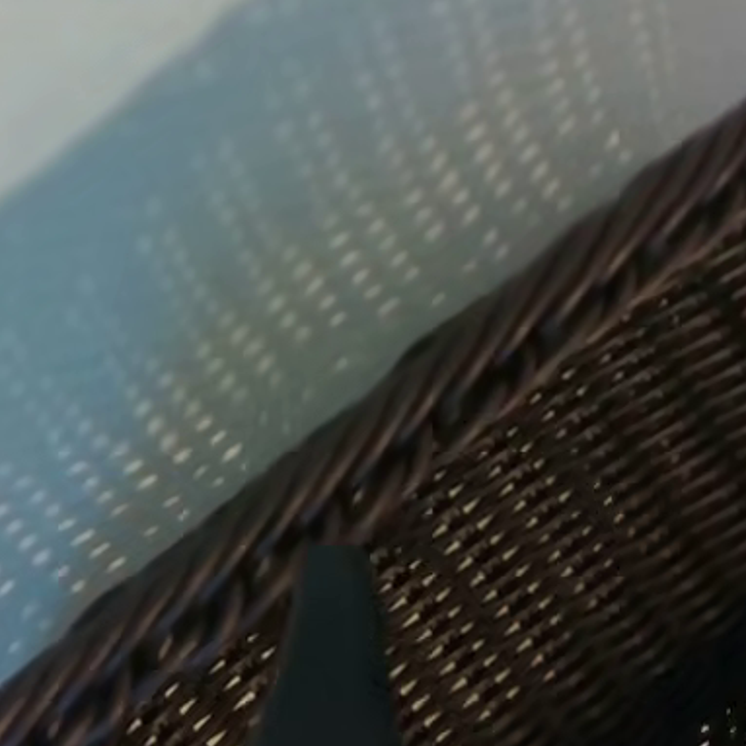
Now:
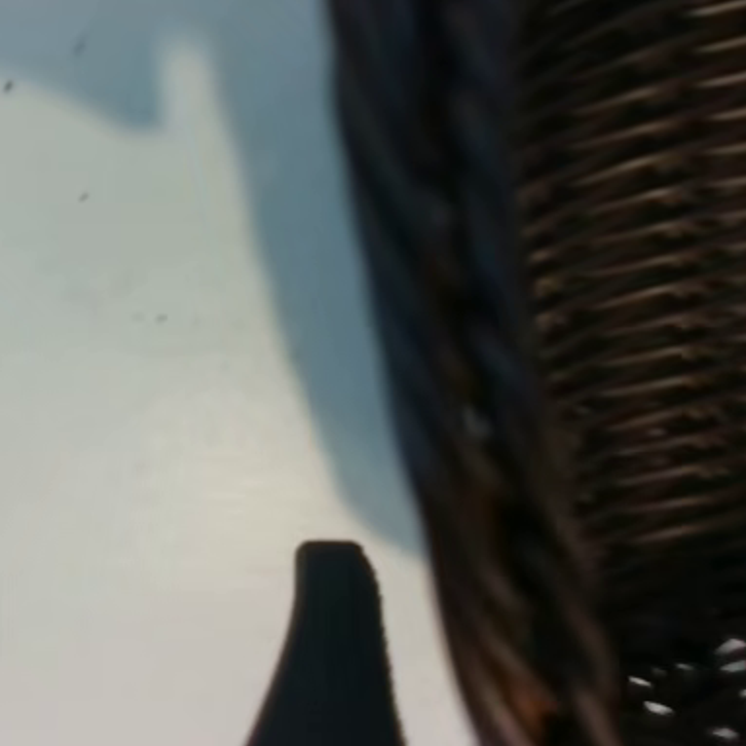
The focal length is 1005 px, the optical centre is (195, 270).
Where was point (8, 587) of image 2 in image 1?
out of view
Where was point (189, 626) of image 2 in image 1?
out of view
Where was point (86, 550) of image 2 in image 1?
out of view
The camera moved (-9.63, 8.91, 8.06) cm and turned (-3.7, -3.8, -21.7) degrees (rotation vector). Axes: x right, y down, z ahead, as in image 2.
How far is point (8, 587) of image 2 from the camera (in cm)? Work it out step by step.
In image 1: out of view, so can't triangulate
Depth by eye ≈ 18.8 cm
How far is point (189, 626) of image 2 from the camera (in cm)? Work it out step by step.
In image 1: out of view, so can't triangulate
Depth by eye ≈ 19.1 cm
